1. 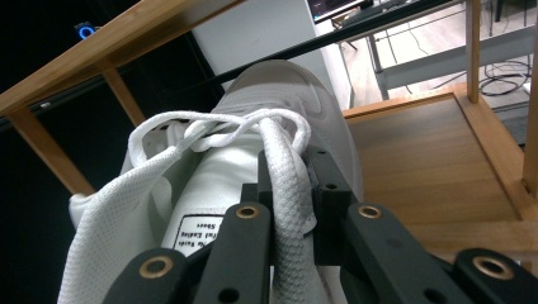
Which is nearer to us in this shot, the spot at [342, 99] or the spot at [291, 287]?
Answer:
the spot at [291, 287]
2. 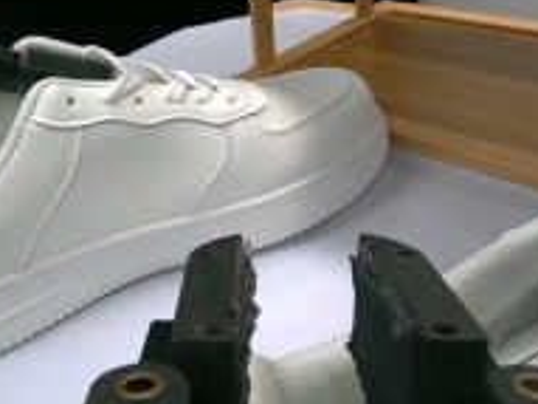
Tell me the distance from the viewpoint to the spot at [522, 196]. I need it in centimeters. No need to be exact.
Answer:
34 centimetres
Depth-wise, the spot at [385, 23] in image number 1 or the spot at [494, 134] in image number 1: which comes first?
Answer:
the spot at [494, 134] in image number 1
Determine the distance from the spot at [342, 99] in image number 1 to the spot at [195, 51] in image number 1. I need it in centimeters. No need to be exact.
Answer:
102 centimetres
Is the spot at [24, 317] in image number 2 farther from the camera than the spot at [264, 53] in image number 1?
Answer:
no
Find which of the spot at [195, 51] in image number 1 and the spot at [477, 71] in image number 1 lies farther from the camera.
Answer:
the spot at [195, 51] in image number 1
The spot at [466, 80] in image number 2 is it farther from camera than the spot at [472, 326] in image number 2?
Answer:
yes
